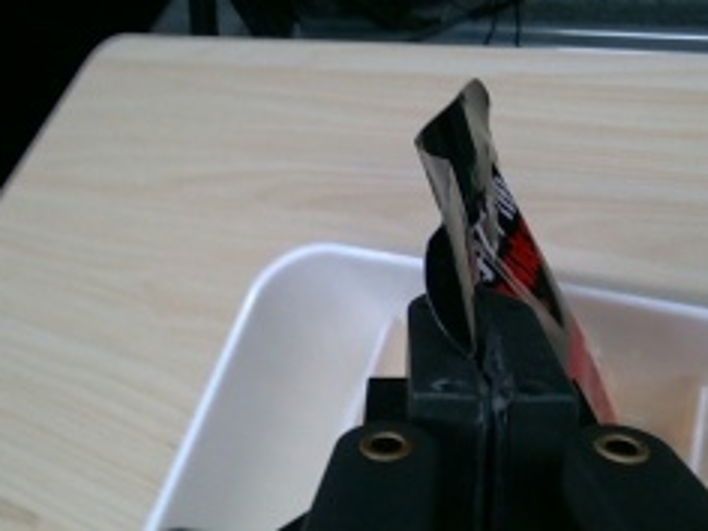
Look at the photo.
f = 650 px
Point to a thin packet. (484, 217)
